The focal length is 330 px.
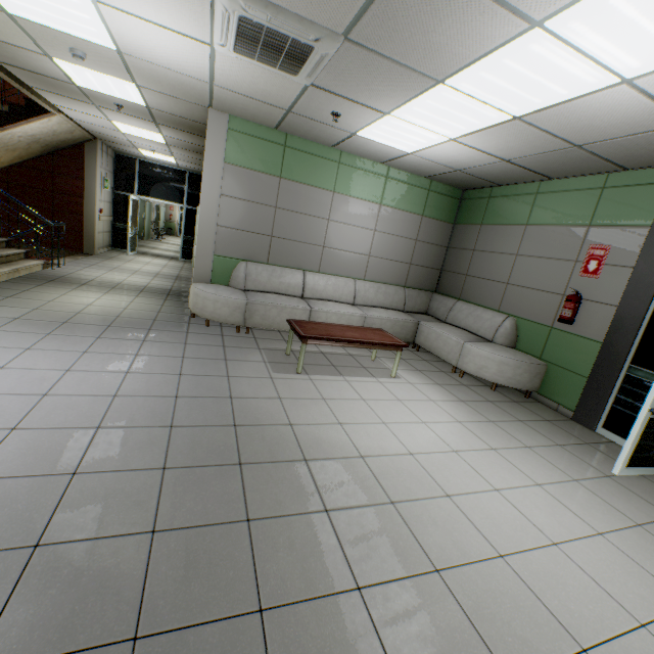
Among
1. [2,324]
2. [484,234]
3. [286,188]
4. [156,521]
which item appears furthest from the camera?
[484,234]

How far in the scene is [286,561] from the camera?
1.73m

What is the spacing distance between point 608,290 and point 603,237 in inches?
29.0

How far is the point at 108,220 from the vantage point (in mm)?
11047

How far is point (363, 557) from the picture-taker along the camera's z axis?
1846 millimetres

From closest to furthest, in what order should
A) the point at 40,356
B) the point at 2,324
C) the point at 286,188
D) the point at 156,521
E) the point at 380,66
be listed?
the point at 156,521, the point at 380,66, the point at 40,356, the point at 2,324, the point at 286,188

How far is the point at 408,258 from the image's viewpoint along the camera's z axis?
6.91 metres

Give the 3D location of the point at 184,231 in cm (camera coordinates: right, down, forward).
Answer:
(-544, -364, 1247)

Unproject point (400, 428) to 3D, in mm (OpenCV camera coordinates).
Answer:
(746, 1038, 3340)

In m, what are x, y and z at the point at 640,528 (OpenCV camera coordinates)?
(2.45, 1.58, 2.55)

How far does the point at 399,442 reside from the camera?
3.07 metres

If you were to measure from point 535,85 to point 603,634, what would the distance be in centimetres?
384

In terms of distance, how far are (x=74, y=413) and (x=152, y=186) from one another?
1160cm

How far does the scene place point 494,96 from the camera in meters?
3.11

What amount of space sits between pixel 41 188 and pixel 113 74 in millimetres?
7079

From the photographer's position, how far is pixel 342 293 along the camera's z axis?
6.36 metres

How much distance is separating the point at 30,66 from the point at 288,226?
430cm

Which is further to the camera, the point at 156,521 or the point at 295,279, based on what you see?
the point at 295,279

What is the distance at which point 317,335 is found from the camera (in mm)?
4137

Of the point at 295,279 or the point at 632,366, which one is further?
the point at 295,279

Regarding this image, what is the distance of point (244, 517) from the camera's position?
195 centimetres

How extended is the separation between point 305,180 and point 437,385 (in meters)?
4.11
